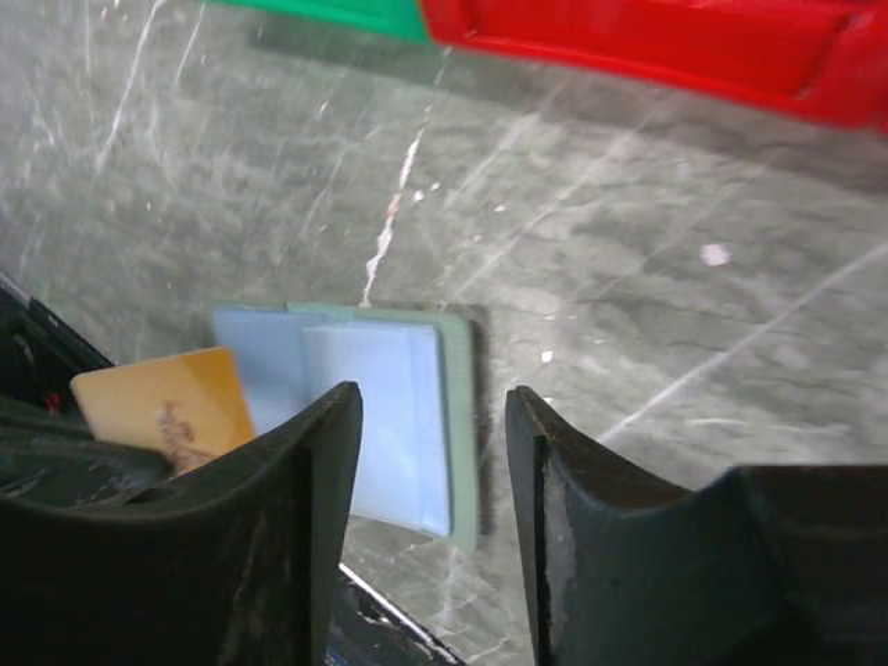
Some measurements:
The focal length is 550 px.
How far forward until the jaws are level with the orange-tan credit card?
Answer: 25 mm.
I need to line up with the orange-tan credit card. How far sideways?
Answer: Left: 102 mm.
